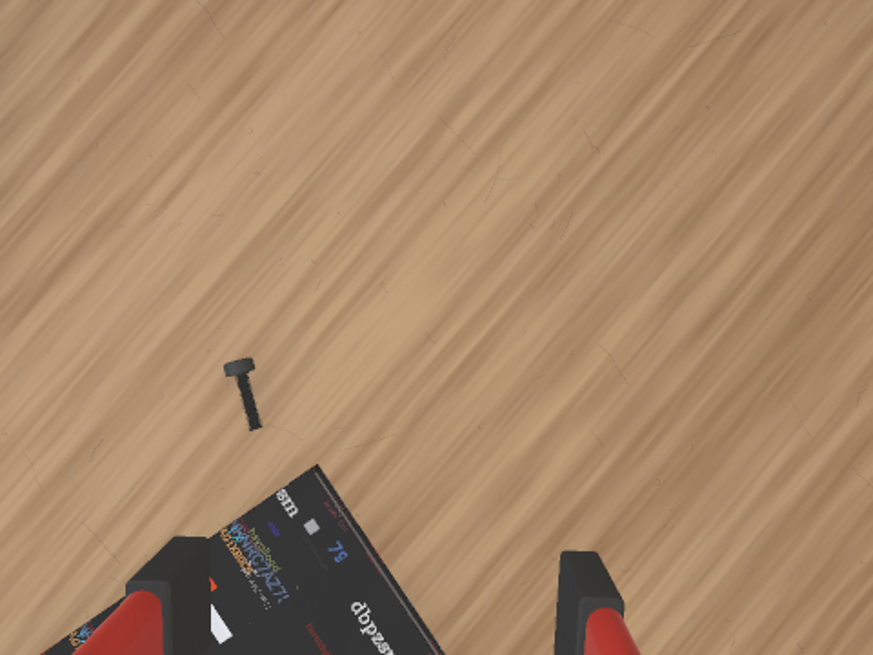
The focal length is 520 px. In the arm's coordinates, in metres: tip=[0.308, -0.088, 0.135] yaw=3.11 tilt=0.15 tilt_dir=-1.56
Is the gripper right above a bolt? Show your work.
Bolt: at (244, 388)
Spot straight below the gripper: (414, 470)
Gap right in the image ~ -0.068 m
Gap up in the image ~ 0.032 m
Image right, in the arm's axes = (cos(yaw), sin(yaw)) = (cos(3.11), sin(3.11)) = (-1.000, 0.032)
Image up, in the arm's axes = (-sin(yaw), cos(yaw)) = (-0.032, -1.000)
Move = gap right * image right + gap up * image up = -0.068 * (-1.000, 0.032) + 0.032 * (-0.032, -1.000) = (0.067, -0.034) m
Target = tip + move = (0.308, -0.088) + (0.067, -0.034) = (0.375, -0.122) m
Distance to move = sqrt(0.067**2 + (-0.034)**2) = 0.075 m
Lined up (within 0.02 m)? 0.075 >= 0.02, so no
